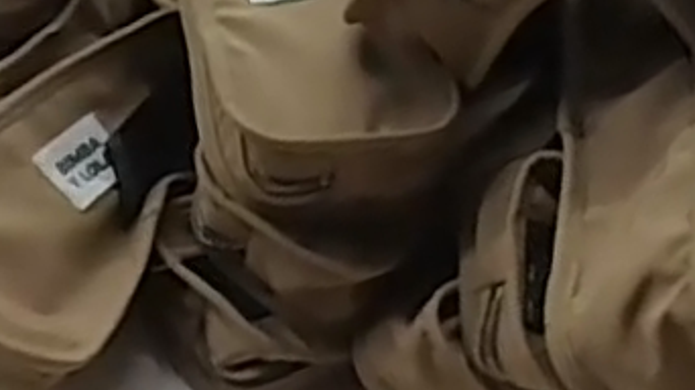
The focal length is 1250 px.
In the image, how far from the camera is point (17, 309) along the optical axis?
42.9 centimetres

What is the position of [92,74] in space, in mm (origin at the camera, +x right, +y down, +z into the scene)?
(-101, -48, 488)

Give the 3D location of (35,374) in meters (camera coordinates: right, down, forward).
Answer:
(-0.104, 0.060, 0.416)

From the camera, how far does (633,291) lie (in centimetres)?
35.9

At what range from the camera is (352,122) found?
0.429 meters

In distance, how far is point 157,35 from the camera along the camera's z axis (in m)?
0.501

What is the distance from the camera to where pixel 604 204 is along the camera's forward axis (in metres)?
0.395

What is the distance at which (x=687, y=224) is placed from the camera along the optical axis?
1.175ft

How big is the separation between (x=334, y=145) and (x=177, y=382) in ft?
0.417

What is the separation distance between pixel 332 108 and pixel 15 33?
159mm

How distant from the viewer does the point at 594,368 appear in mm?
368

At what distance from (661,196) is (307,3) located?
159 mm

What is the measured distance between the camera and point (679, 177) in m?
0.376

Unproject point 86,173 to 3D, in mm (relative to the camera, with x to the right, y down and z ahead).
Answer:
(-100, -8, 474)

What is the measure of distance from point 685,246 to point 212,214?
0.595 feet

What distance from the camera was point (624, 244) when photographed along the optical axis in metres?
0.373
